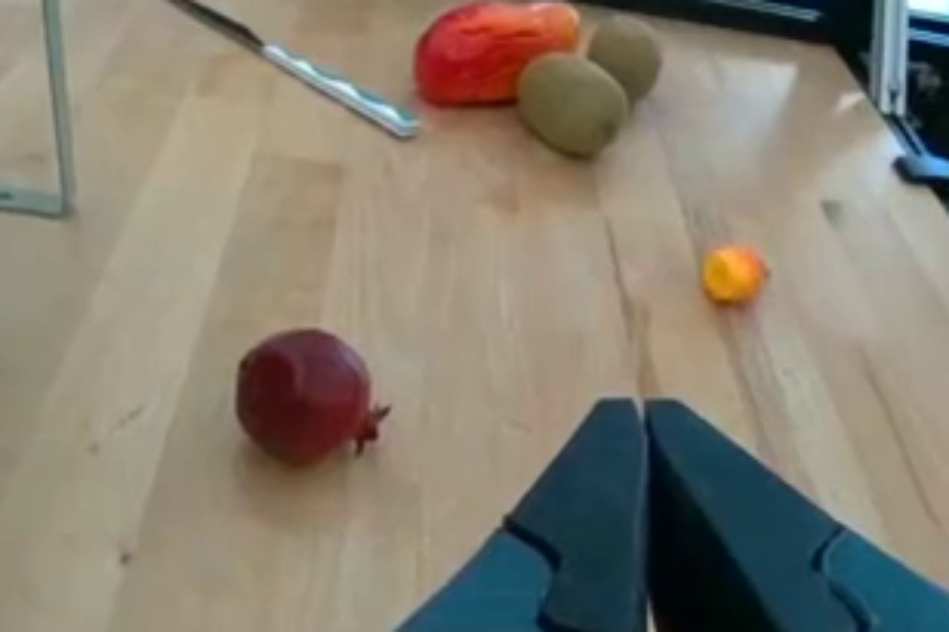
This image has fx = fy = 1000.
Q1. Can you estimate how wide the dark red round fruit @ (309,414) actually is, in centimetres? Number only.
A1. 4.8

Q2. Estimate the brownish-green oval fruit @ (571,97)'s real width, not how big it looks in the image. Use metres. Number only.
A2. 0.066

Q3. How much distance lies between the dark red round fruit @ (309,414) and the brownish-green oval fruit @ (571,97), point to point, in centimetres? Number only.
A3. 29.0

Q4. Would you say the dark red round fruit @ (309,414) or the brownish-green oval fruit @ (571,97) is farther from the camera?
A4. brownish-green oval fruit

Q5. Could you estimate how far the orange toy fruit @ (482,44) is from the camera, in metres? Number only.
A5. 0.596

